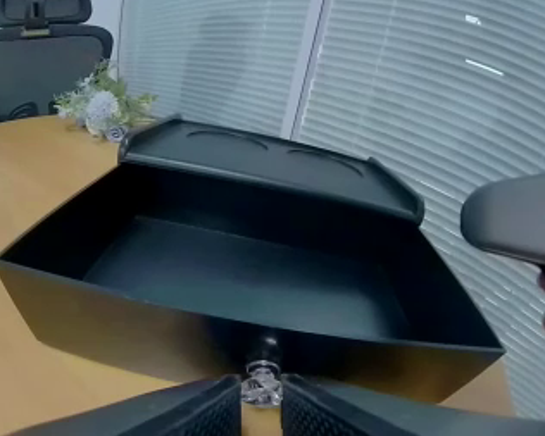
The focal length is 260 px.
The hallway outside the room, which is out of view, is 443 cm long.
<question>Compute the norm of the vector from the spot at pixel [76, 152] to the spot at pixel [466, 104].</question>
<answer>approx. 69.8 cm</answer>
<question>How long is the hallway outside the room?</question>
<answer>The hallway outside the room is 443 cm long.</answer>
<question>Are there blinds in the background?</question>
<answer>Yes, there are.</answer>
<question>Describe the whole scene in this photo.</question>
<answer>An open, empty black box sits on a light wooden table, with a gripper right by the clear knob on its front. A small bunch of pale flowers lies on the table behind it. Window blinds fill much of the background, and parts of dark chairs show at the edges.</answer>
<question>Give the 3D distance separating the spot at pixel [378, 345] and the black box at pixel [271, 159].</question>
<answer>approx. 16.4 cm</answer>
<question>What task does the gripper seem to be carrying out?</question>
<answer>Opening or closing a box</answer>
